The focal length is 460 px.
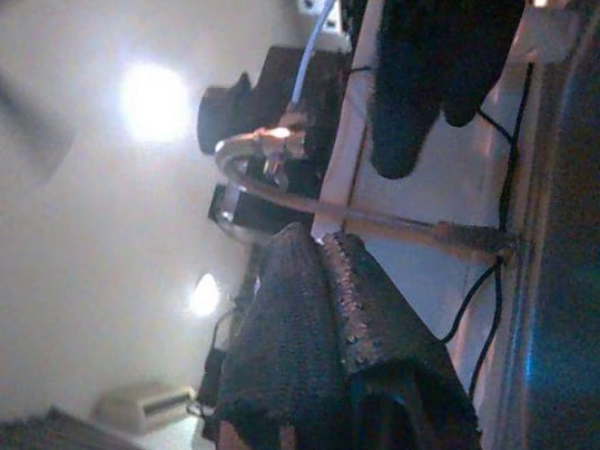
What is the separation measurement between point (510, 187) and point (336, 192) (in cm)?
22.2

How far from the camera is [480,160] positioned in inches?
23.48

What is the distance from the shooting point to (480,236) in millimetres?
491

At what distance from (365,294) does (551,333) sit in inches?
17.71

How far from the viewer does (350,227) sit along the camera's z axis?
0.587 meters

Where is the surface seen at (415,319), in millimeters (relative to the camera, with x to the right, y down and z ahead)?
(17, 14, 69)

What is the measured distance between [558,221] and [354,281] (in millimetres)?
472

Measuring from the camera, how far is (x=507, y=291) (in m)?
0.513

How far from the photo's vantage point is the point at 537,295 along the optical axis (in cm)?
45.9

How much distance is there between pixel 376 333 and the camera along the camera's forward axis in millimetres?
64

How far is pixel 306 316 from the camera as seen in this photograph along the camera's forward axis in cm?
6.7

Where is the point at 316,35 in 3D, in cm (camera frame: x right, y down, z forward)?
(1.5, -18.1, 42.2)

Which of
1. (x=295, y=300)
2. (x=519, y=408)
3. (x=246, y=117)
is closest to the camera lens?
(x=295, y=300)

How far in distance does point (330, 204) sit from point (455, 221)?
0.174m

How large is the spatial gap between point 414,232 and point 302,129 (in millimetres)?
240

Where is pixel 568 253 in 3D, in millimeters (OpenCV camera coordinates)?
(271, 29, 461)

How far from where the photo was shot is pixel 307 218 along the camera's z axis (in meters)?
0.616

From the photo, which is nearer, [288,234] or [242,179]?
[288,234]

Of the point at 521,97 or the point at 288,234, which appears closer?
the point at 288,234

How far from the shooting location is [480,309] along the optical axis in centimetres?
53.7

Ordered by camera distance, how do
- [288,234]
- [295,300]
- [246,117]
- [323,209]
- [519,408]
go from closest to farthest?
1. [295,300]
2. [288,234]
3. [519,408]
4. [323,209]
5. [246,117]

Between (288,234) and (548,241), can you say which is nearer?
(288,234)

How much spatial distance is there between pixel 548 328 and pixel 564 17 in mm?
335
